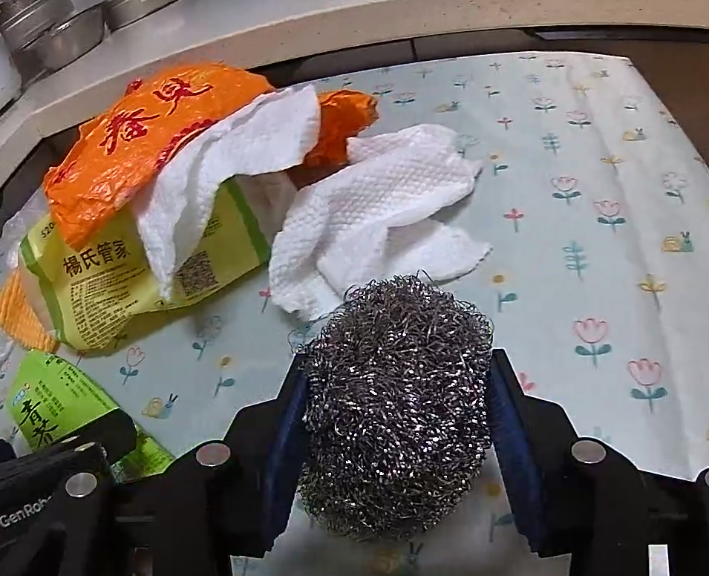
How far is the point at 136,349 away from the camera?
0.24 metres

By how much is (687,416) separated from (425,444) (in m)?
0.11

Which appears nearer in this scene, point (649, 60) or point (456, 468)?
point (456, 468)

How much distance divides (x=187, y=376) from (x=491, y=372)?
164 millimetres

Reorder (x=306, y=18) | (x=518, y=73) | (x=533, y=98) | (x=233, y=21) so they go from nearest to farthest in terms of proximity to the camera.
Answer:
1. (x=533, y=98)
2. (x=518, y=73)
3. (x=306, y=18)
4. (x=233, y=21)

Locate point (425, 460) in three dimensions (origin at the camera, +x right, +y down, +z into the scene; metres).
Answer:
(0.017, 0.044, 0.111)

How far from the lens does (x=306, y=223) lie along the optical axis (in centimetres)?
22.7

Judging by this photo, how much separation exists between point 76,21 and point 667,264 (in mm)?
896

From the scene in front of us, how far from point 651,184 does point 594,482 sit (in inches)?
8.64

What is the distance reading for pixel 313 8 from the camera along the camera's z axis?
37.5cm

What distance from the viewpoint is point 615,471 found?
2.60 inches

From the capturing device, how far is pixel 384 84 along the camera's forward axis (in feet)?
1.22

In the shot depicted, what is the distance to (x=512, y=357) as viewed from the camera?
0.595 feet

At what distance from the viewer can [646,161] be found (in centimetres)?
23.0

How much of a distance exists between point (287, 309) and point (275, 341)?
1.7 centimetres

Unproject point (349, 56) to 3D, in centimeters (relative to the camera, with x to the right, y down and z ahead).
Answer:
(-0.9, -21.8, 39.7)

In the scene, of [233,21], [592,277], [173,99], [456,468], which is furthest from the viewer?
[233,21]

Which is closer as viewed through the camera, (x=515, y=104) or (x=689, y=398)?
(x=689, y=398)

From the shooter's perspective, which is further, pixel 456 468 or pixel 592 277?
pixel 592 277

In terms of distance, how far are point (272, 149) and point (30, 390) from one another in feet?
0.65

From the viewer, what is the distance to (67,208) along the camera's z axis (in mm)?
191

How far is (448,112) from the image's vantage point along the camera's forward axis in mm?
315

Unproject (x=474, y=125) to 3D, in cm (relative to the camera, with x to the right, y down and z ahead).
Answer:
(8.1, -11.2, 29.6)
